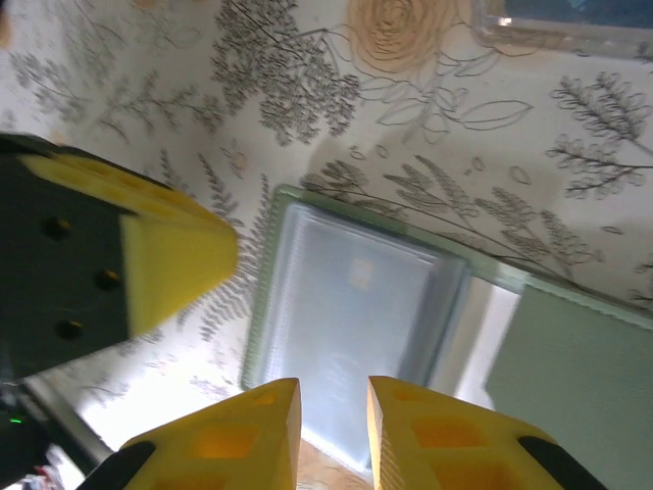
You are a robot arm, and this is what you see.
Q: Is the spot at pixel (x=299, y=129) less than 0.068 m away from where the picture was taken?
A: Nope
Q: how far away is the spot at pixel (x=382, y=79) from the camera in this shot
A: About 14.2 cm.
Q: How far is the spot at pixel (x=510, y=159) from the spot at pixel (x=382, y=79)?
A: About 5.3 cm.
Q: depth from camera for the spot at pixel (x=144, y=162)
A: 22.4 cm from the camera.
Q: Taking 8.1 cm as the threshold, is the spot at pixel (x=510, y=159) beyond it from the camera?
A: Yep
